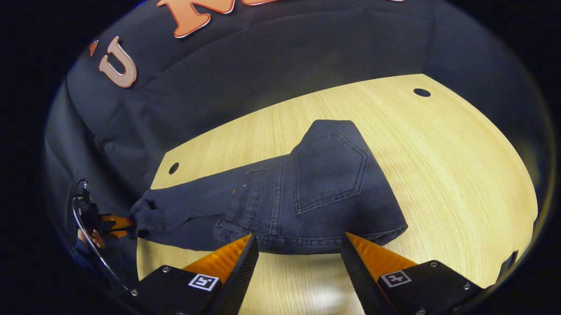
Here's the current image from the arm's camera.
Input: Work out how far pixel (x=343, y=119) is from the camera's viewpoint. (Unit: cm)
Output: 39
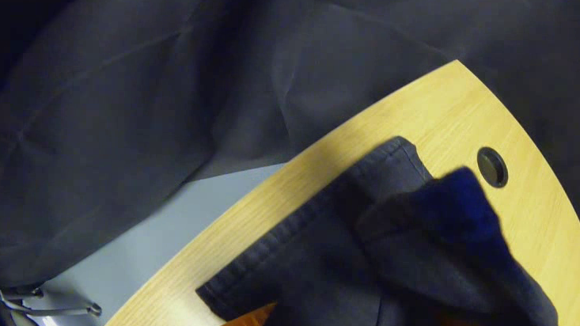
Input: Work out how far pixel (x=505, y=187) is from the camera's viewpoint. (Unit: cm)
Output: 22
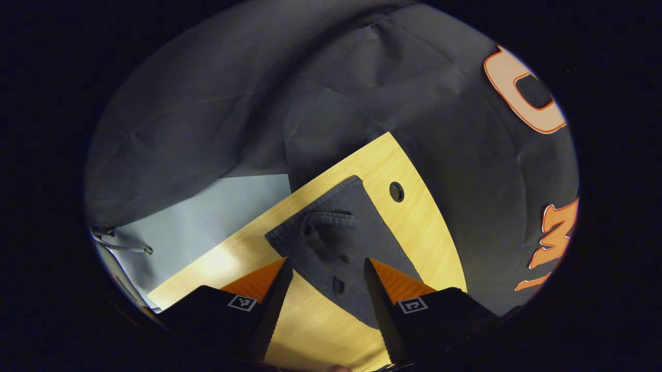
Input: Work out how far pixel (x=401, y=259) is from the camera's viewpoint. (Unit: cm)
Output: 34
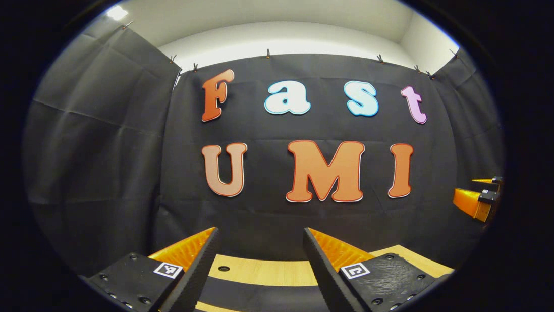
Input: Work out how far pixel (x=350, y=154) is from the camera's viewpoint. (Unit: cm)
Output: 62
